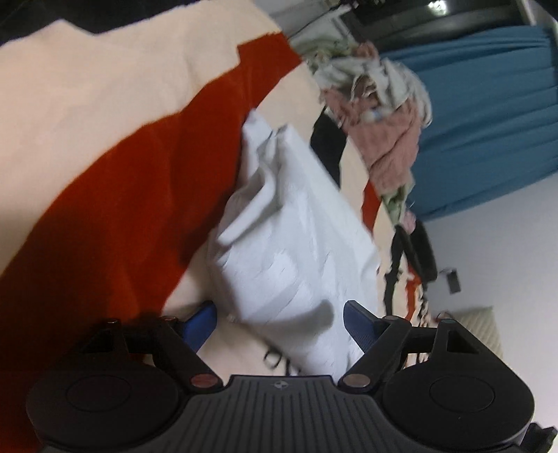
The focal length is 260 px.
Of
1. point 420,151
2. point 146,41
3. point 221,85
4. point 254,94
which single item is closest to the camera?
point 146,41

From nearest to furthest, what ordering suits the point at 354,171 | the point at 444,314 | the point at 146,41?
the point at 146,41 → the point at 354,171 → the point at 444,314

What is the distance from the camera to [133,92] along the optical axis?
4.39 inches

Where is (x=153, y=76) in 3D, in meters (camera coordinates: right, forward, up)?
(-0.083, 0.126, 0.106)

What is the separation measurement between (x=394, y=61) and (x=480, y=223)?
1.40m

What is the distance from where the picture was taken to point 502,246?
1.42 meters

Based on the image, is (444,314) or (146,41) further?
(444,314)

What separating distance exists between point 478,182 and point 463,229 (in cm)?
41.2

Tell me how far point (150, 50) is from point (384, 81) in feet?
3.75

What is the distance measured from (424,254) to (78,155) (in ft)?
6.62

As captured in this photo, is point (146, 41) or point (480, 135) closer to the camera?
point (146, 41)

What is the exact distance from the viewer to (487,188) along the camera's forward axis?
5.339ft

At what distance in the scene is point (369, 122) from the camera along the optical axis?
100.9cm

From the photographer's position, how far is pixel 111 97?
0.324 ft

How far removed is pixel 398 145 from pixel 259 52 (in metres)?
0.98

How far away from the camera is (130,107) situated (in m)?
0.11

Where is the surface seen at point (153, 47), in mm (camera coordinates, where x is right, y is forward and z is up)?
(-91, 126, 135)

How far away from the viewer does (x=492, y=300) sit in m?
1.28

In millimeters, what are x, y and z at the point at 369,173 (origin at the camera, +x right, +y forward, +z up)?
(414, 1179, 331)

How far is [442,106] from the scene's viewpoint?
4.247 feet

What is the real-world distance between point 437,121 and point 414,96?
20.29 inches

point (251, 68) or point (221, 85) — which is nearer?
point (221, 85)

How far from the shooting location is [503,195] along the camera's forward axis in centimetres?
159.9
